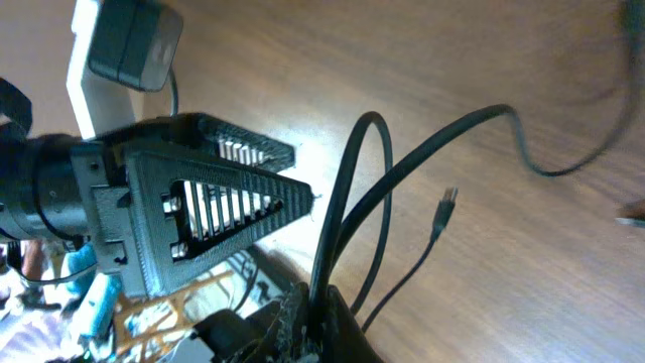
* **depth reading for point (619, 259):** 26.4cm
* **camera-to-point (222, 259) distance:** 14.8cm
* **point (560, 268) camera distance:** 29.0cm
